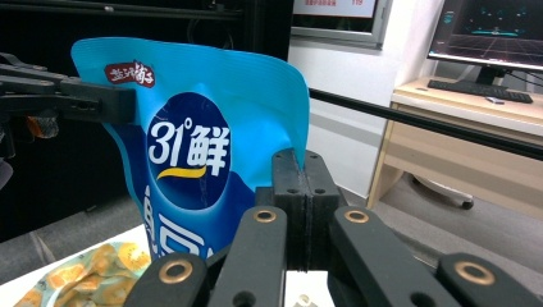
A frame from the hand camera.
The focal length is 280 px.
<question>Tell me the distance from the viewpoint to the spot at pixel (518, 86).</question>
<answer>5.5 feet.</answer>
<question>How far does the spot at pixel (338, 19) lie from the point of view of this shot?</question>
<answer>4.8 feet.</answer>
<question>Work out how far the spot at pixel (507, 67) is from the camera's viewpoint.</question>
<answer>4.5 feet.</answer>
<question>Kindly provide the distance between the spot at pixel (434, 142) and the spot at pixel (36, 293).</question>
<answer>4.9 feet.</answer>
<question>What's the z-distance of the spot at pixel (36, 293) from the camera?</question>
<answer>1.2 feet.</answer>
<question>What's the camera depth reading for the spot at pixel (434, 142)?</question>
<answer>4.4 feet.</answer>
